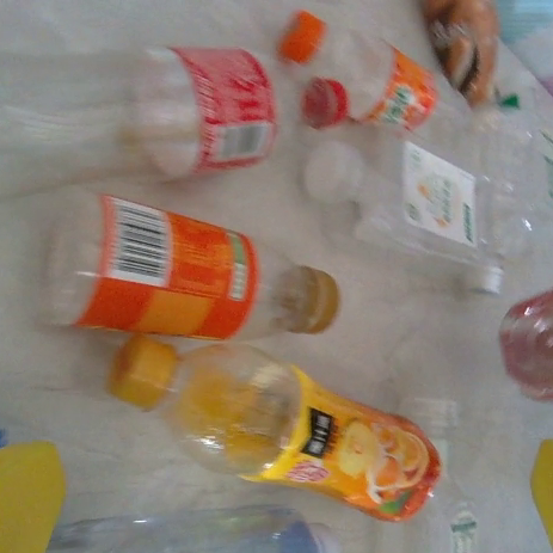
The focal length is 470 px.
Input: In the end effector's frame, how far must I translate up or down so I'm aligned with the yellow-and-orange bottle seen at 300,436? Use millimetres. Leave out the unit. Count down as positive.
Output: 91
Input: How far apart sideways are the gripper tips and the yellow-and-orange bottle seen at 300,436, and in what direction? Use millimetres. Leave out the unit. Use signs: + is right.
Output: 3
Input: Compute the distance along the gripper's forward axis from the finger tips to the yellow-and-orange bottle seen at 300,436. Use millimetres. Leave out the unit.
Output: 104
